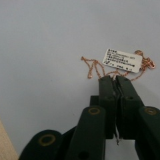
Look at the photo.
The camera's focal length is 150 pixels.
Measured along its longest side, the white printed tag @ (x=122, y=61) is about 0.03 m.
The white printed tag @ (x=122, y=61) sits 0.12 m from the camera.
